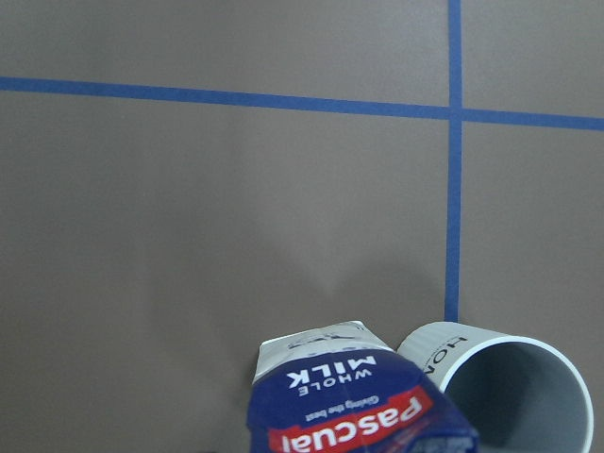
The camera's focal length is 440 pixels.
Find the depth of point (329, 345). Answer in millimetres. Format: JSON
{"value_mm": 209}
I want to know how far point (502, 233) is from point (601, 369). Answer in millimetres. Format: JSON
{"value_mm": 124}
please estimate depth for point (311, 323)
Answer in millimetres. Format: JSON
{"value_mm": 313}
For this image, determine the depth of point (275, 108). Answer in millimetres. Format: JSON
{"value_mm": 325}
